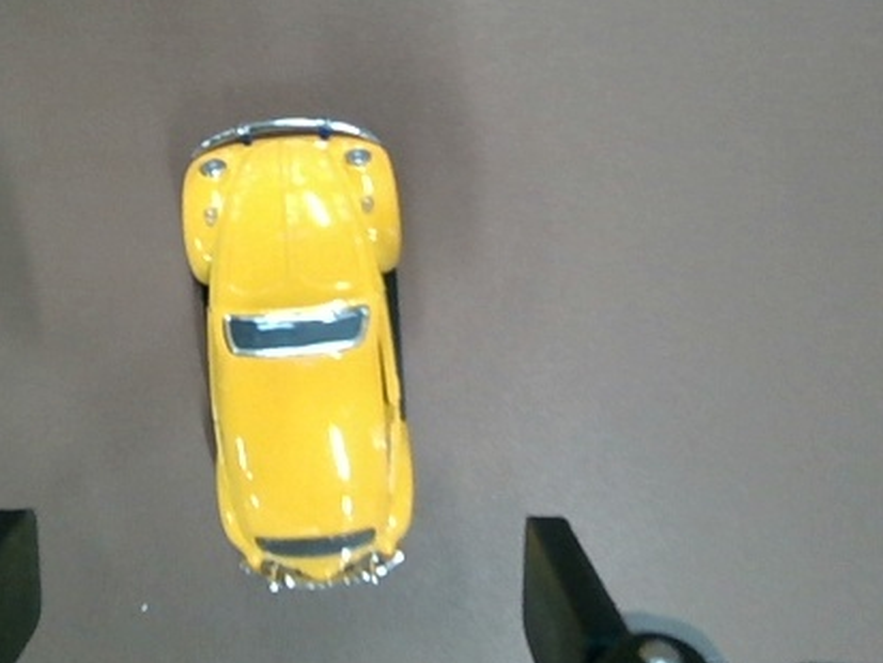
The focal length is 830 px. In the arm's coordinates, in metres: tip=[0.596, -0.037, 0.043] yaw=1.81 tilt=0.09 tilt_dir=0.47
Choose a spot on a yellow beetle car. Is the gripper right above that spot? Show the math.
Yellow beetle car: pixel (287, 197)
Spot straight below the gripper: (290, 503)
Offset right in the picture ≈ 0.001 m
Offset up in the picture ≈ 0.064 m
Picture right, in the arm's axes = (cos(yaw), sin(yaw)) = (cos(1.81), sin(1.81)) = (-0.237, 0.972)
Picture up, in the arm's axes = (-sin(yaw), cos(yaw)) = (-0.972, -0.237)
Move = offset right × picture right + offset up × picture up = 0.001 × (-0.237, 0.972) + 0.064 × (-0.972, -0.237) = (-0.062, -0.014) m
Goal = tip + move = (0.596, -0.037) + (-0.062, -0.014) = (0.534, -0.051) m
Distance to move = √((-0.062)² + (-0.014)²) = 0.064 m
Lined up (within 0.02 m)? 0.064 ≥ 0.02, so no
